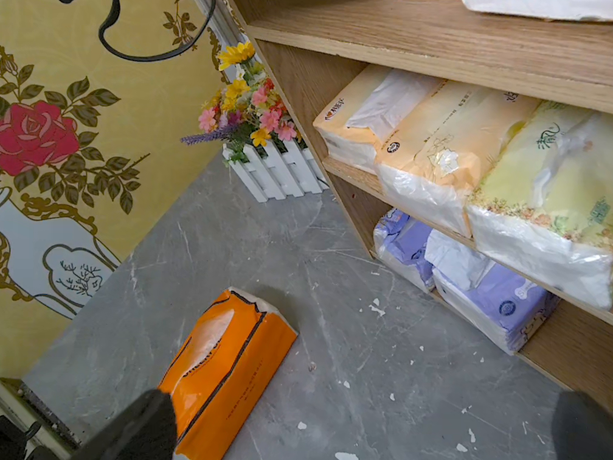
Q1. Using screen coordinates where y increases downward, is the dy needed to move a cursor from the orange pack at (241,339) to the yellow tissue pack at (553,204) negative or positive?
(A) positive
(B) negative
A1. (B) negative

Q2. Supposing the image were spun a quarter turn four times, would the yellow tissue pack at (553,204) lie to the left or right of the orange pack at (241,339)?
(A) right
(B) left
A2. (A) right

Q3. In a photo editor, should I drag the yellow tissue pack at (553,204) left or right to bring it horizontally closer to the orange pack at (241,339)?
(A) right
(B) left
A3. (B) left

Q4. Which direction should the yellow tissue pack at (553,204) be pushed, toward the camera or away from the camera, so it ends up the same distance from the lens as the orange pack at (241,339)?
(A) away from the camera
(B) toward the camera
A4. (A) away from the camera

Q5. If you crop this photo a little at a time from the top edge, which of the yellow tissue pack at (553,204) or the orange pack at (241,339) gets cut off first?
(A) the yellow tissue pack
(B) the orange pack
A5. (A) the yellow tissue pack

